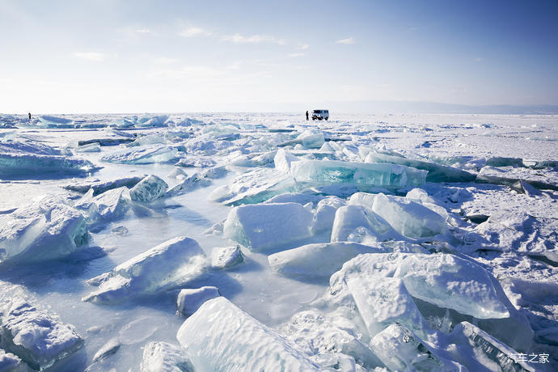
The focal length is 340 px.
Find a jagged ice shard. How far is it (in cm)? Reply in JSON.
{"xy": [151, 271], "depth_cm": 294.9}
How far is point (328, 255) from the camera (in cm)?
324.5
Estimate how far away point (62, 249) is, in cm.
350.5
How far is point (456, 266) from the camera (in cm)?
270.0
